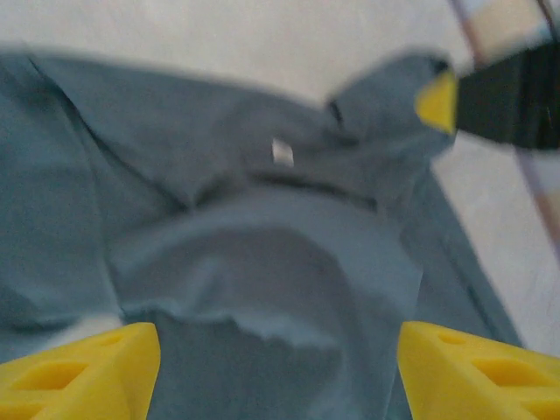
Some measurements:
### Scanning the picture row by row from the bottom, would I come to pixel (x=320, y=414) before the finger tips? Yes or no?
Yes.

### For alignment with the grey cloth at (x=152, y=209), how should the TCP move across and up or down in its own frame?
0.103 m left and 0.053 m down.

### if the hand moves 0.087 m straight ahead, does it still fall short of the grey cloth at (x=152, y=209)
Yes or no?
Yes.

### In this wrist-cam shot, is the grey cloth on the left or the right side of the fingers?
Left.

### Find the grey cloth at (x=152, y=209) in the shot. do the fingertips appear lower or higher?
Lower.

